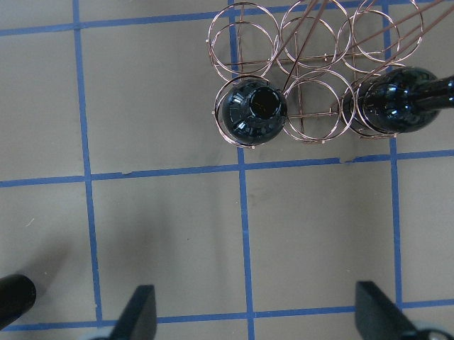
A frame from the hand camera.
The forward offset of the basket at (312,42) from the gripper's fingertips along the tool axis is 371mm.
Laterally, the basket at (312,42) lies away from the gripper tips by 117mm to the right.
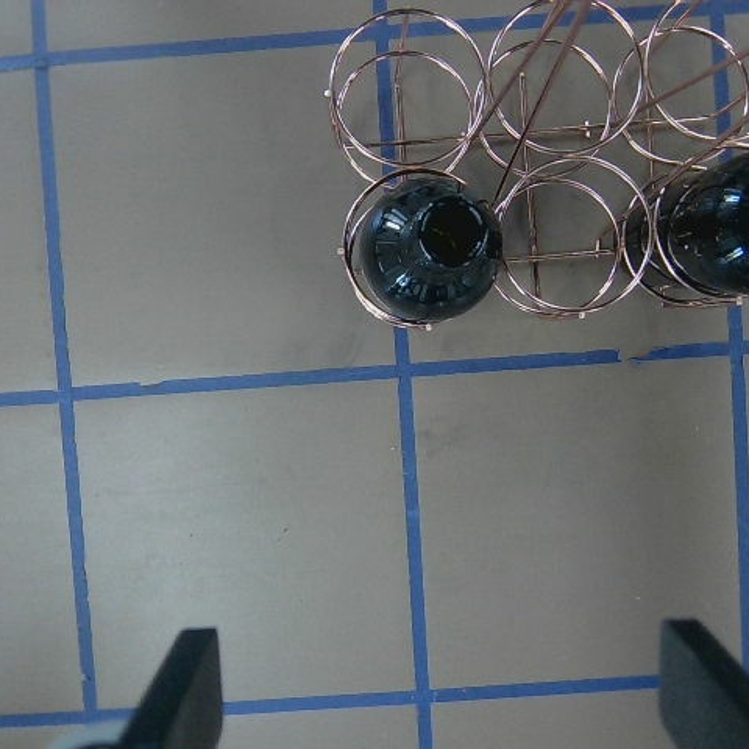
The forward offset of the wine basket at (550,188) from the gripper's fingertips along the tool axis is 370mm.
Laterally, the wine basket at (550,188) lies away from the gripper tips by 107mm to the right.
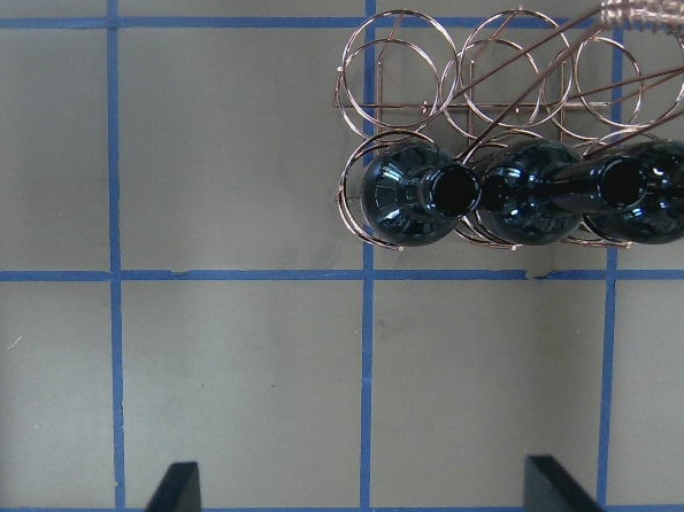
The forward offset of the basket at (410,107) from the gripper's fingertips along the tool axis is 363mm.
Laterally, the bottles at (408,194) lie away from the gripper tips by 39mm to the right.
